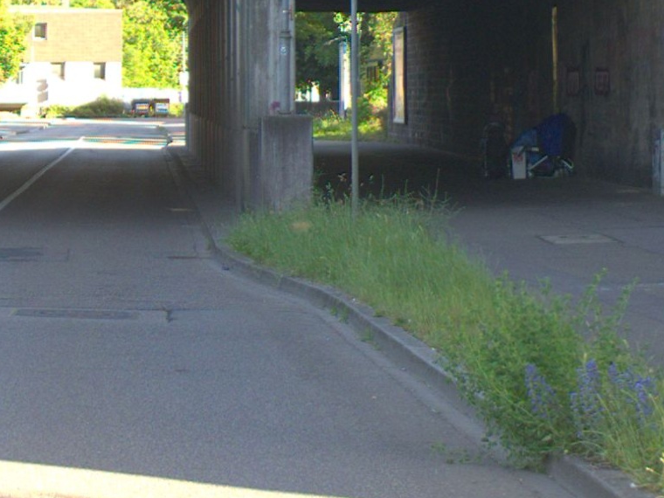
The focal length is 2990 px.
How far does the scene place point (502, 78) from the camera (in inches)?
2723

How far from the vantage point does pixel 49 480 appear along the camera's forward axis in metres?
12.8

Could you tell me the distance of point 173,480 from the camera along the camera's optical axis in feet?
42.8

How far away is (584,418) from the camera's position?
13720 millimetres

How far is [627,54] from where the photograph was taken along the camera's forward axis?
51256mm

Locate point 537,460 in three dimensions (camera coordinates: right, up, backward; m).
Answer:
(0.95, -0.97, -14.00)

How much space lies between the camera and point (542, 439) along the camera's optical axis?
45.7 feet

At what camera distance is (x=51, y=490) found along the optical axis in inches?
490

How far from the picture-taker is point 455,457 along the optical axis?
14.3m

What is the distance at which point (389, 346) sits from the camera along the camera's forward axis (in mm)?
21171
